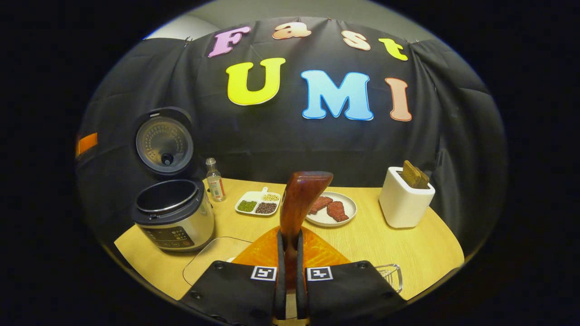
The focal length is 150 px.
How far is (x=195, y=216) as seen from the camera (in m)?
0.24

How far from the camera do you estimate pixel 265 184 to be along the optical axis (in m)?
0.72

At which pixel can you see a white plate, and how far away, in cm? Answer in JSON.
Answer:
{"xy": [347, 213], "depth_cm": 44.8}

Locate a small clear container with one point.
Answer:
(390,275)

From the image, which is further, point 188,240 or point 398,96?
point 398,96

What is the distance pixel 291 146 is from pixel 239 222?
48.9 cm

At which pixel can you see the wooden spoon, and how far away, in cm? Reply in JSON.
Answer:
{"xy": [299, 199], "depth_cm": 9.5}

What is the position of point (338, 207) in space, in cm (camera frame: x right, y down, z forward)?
(16.4, 16.8, 48.0)

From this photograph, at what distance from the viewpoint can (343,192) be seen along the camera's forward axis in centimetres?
61.3

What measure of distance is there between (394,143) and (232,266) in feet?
3.02

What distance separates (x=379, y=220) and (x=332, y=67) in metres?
0.84

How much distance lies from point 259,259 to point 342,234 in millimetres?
366

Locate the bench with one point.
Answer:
[408,249]

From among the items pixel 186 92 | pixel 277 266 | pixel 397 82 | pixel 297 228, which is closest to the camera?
pixel 277 266

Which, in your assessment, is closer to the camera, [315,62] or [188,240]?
[188,240]

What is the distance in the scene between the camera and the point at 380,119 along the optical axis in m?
0.66

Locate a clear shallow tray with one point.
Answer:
(213, 253)

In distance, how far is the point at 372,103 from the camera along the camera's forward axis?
63.4 centimetres

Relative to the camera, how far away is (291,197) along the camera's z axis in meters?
0.10

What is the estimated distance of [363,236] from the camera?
1.116 ft

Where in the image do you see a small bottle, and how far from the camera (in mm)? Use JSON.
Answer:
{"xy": [215, 180], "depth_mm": 513}

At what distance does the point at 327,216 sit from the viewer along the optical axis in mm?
450

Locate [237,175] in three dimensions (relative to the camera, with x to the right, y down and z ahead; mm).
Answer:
(-324, 69, 814)
